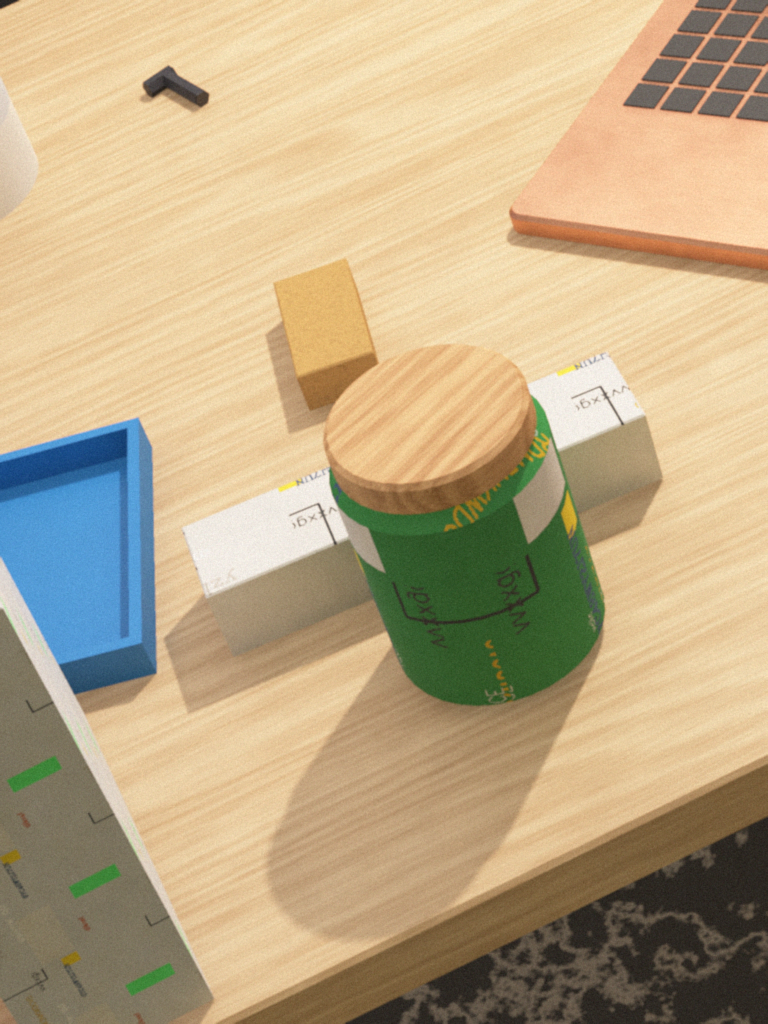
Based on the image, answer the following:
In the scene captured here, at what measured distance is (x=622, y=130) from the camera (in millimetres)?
1178

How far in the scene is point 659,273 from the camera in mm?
1118

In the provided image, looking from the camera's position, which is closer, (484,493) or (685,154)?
(484,493)

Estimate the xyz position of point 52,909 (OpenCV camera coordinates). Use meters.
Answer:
(-0.108, 0.129, 0.849)

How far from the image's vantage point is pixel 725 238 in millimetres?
1103

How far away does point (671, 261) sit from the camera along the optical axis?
1.121m

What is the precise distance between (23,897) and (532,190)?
45.7 cm

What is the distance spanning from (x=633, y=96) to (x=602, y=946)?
729 mm

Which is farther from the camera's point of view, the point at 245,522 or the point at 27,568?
the point at 27,568

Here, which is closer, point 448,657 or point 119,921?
point 119,921

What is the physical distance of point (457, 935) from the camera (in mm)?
910

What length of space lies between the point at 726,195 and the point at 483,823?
1.098ft

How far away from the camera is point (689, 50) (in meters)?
1.206

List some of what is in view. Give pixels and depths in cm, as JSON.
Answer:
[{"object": "jar", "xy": [464, 524], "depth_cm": 89.6}]

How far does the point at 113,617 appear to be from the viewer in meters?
1.053

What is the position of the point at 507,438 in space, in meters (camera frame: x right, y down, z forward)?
(0.042, -0.025, 0.893)

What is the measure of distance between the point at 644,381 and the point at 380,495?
0.211 metres

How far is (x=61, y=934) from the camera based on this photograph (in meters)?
0.857
